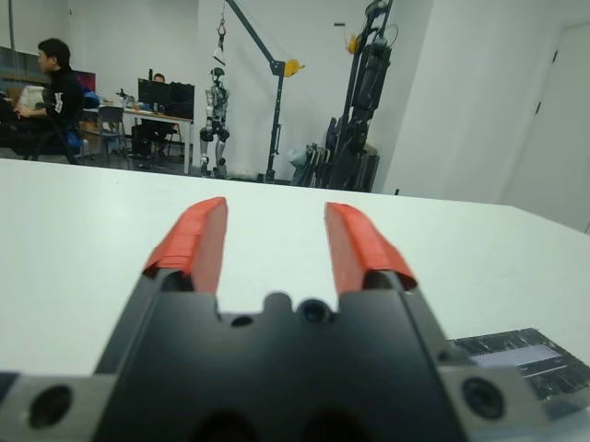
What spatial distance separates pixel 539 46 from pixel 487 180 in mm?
729

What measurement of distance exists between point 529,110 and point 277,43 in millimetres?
1450

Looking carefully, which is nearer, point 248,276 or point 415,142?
point 248,276

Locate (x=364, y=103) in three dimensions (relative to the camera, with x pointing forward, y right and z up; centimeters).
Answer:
(99.2, 31.2, 45.9)

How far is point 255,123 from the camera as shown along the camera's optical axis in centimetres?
162.6

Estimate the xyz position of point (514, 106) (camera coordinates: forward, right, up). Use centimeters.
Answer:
(150.8, 131.5, 69.6)

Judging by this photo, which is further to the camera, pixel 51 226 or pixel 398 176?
pixel 398 176

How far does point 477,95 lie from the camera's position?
1.489 metres

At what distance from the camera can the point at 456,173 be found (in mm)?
1639

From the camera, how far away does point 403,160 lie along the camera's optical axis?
1.600 meters

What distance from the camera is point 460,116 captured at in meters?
1.527

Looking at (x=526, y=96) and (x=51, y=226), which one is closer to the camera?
(x=51, y=226)

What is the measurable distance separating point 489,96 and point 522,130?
0.960ft

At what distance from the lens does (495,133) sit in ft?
5.121

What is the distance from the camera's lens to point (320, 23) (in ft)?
4.906

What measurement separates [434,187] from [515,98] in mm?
619

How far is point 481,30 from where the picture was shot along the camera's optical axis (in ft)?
4.508

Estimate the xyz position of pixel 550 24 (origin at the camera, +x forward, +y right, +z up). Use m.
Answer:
(1.350, 1.426, 1.084)

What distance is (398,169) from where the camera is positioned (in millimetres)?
1618

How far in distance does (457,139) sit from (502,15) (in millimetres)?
626

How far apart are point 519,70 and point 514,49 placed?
112mm
